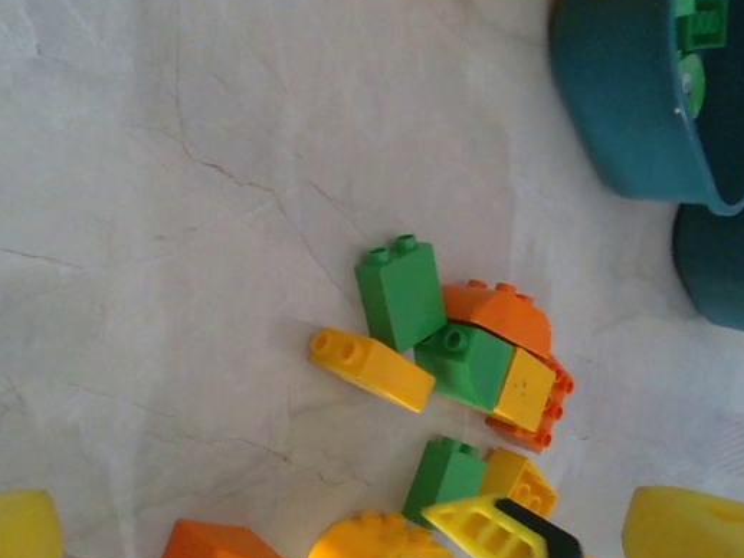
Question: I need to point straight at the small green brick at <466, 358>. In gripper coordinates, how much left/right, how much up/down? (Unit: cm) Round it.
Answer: right: 5 centimetres, down: 5 centimetres

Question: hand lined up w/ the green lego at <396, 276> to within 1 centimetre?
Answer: no

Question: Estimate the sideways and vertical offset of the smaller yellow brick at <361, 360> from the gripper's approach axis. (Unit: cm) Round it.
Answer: right: 1 centimetre, down: 3 centimetres

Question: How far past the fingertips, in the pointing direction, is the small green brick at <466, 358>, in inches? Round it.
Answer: about 5 inches

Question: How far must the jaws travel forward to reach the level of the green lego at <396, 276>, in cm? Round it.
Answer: about 14 centimetres

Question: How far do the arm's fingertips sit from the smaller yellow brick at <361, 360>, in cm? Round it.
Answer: about 11 centimetres

